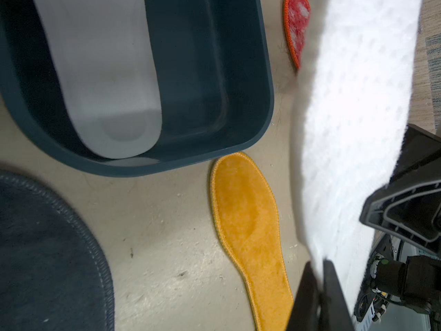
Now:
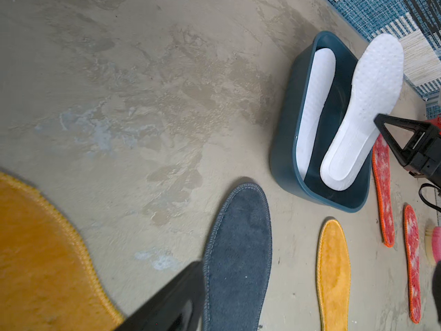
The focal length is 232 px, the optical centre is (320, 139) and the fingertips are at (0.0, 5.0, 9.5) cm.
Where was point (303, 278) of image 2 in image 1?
[193, 248]
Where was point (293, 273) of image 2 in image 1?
[170, 253]
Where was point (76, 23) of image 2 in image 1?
out of view
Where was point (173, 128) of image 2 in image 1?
out of view
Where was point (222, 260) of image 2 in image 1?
out of view
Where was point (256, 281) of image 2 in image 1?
[79, 311]
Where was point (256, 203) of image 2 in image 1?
[12, 205]
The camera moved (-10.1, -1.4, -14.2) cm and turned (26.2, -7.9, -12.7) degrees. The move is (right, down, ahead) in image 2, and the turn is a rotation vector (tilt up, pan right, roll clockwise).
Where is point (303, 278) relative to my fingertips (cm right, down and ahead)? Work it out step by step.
In image 1: (193, 248)
Lens distortion: small
Without the rotation = (193, 248) rotated by (-26.2, 7.9, 12.7) degrees = (155, 363)
Shift in x = 155 - 303 = -148 px
Pixels from centre = 155 - 320 = -165 px
Depth = (focal length * move right - pixels from centre * move ahead) / shift = (232 * (-10.1) - (-165) * (-14.2)) / (-148) = (-2343.2 - 2343) / (-148) = -4686.2 / (-148) = 31.7 cm
Right of the camera: about -2.4 cm
Down from the camera: about 17.9 cm
From the fingertips = (right, down, depth) - fingertips = (-2.4, 17.9, 31.7) - (0.0, 5.0, 9.5) = (-2.4, 12.9, 22.2) cm
Between the fingers? no
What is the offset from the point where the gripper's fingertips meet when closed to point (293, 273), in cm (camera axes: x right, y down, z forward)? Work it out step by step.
In image 1: (170, 253)
Lens distortion: small
Without the rotation = (170, 253) rotated by (-26.2, 7.9, 12.7) degrees = (128, 361)
Shift in x = 128 - 293 = -165 px
Pixels from centre = 128 - 320 = -192 px
Depth = (focal length * move right - pixels from centre * move ahead) / shift = (232 * (-10.1) - (-192) * (-14.2)) / (-165) = (-2343.2 - 2726.4) / (-165) = -5069.6 / (-165) = 30.7 cm
Right of the camera: about -3.6 cm
Down from the camera: about 16.7 cm
From the fingertips = (right, down, depth) - fingertips = (-3.6, 16.7, 30.7) - (0.0, 5.0, 9.5) = (-3.6, 11.7, 21.2) cm
Between the fingers? no
